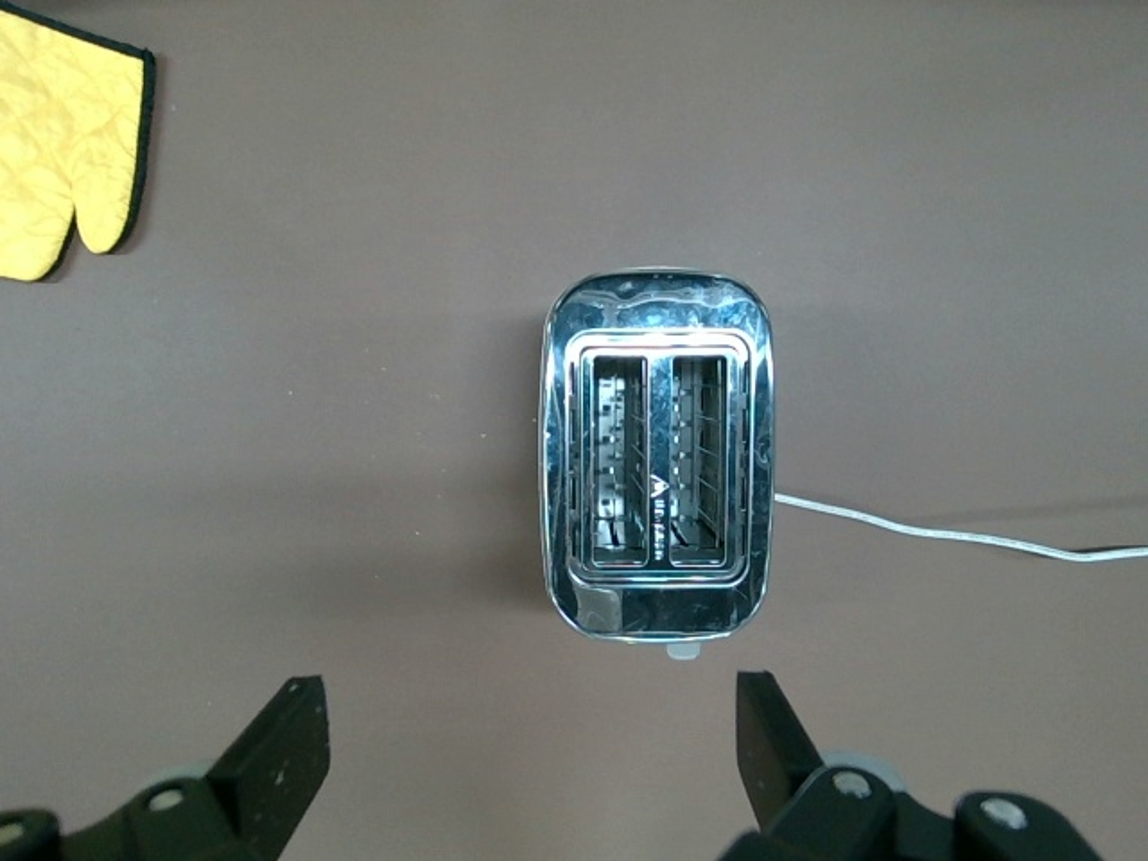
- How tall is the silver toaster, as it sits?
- 185 millimetres
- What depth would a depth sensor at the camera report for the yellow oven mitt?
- 602 millimetres
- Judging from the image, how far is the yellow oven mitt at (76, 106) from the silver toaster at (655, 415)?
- 580 millimetres
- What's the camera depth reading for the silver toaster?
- 454 millimetres
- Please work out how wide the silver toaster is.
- 153 millimetres
